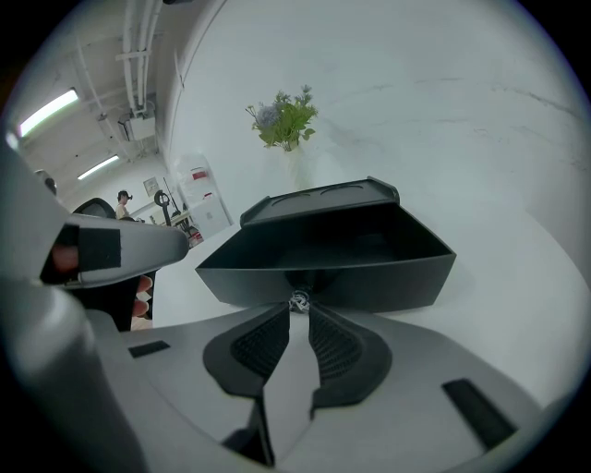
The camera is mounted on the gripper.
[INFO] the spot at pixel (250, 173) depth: 74.8 cm
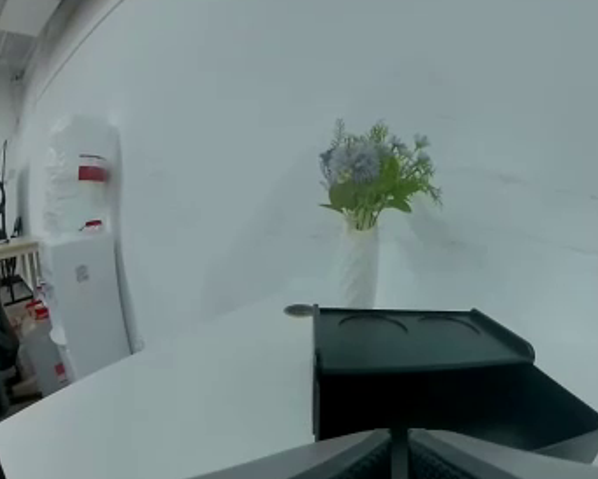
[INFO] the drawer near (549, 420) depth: 12.7 cm
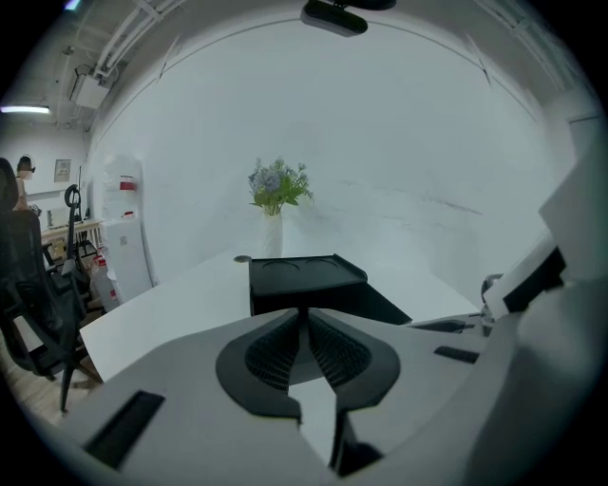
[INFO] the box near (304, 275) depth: 29.0 cm
